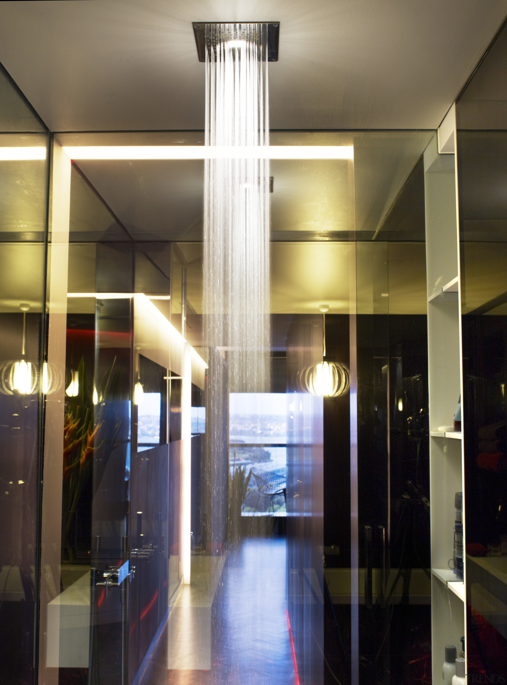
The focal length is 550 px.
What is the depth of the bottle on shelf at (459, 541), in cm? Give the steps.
Endpoints: (458, 491), (458, 578)
True size ≈ 30.2 cm
Apparent size = 578 − 491 = 87 px
Distance from the camera = focal length × true size ÷ apparent size = 550 × 30.2 ÷ 87 = 190.9 cm
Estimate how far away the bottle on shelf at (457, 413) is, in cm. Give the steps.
Endpoints: (460, 395), (460, 432)
True size ≈ 12.6 cm
Apparent size = 432 − 395 = 37 px
Distance from the camera = focal length × true size ÷ apparent size = 550 × 12.6 ÷ 37 = 187.3 cm
